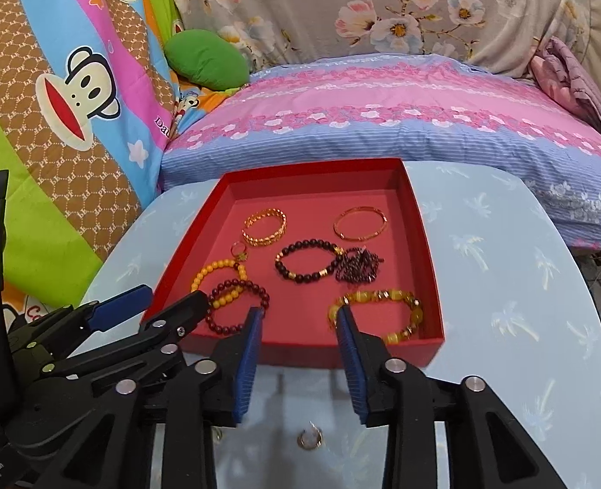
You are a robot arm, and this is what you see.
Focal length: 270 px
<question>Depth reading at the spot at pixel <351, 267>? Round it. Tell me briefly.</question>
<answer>Its depth is about 0.26 m.</answer>
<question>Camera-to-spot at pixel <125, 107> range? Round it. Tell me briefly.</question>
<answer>Close to 0.43 m.</answer>
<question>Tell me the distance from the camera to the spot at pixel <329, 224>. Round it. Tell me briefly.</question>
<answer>Roughly 0.32 m from the viewpoint.</answer>
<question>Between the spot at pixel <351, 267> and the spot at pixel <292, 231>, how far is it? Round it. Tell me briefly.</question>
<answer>They're about 0.10 m apart.</answer>
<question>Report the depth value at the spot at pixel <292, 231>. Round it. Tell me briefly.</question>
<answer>I'd estimate 0.32 m.</answer>
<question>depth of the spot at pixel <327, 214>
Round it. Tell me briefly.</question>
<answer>The depth is 0.33 m.</answer>
